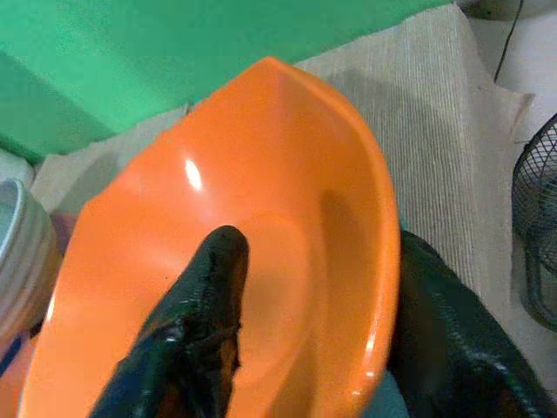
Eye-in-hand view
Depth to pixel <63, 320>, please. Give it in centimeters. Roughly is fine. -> Looking through the camera, pixel <63, 320> is about 21 centimeters away.
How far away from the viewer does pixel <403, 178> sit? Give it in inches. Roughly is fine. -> Pixel <403, 178> is at a depth of 7 inches.
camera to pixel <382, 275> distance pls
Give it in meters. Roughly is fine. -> In this image, the depth of pixel <382, 275> is roughly 0.07 meters.
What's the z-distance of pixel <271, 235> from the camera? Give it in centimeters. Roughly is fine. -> The distance between the lens and pixel <271, 235> is 18 centimeters.
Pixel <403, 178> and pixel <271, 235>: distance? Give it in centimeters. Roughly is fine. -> The straight-line distance between pixel <403, 178> and pixel <271, 235> is 7 centimeters.
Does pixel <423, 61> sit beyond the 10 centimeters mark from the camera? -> yes
